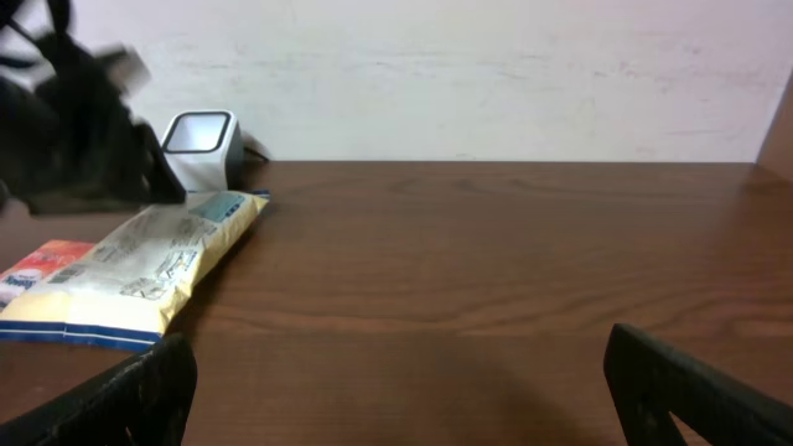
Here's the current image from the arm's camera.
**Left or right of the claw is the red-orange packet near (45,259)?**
Left

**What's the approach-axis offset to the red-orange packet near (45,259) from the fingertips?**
9.1in

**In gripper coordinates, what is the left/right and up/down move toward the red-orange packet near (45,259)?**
12.1in to the left; 4.1in down

